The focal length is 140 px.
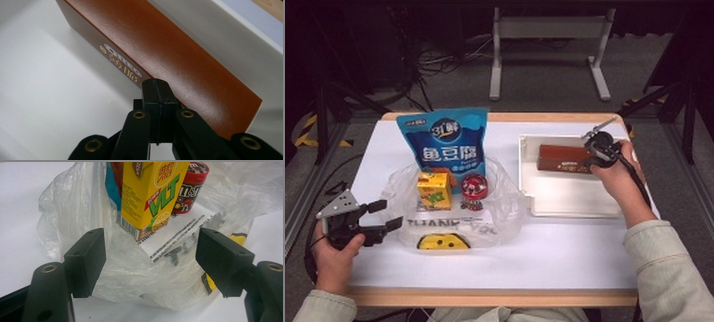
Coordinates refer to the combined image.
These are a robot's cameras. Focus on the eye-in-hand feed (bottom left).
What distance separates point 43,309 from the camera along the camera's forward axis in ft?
0.159

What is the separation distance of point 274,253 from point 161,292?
8.56 inches

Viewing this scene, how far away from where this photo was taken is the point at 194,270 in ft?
0.461

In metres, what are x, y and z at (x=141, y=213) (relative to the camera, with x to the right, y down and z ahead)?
(0.001, -0.032, 0.166)

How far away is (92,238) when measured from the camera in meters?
0.084

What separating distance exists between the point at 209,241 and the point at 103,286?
3.31 inches

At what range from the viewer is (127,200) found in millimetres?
171

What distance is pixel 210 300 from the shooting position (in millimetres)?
161

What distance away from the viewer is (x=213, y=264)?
8.9 centimetres

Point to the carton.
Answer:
(150, 195)

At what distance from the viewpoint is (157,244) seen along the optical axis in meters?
0.203

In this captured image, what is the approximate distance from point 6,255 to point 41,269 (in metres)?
0.140

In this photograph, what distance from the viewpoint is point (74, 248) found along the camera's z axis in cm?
7.3

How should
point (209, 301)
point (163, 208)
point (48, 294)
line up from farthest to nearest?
point (163, 208)
point (209, 301)
point (48, 294)

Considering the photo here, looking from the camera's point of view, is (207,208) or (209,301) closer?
(209,301)

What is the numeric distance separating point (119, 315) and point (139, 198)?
0.398 ft

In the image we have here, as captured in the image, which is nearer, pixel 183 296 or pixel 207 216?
pixel 183 296

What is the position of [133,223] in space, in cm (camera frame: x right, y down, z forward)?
(-1.0, -2.3, 18.6)
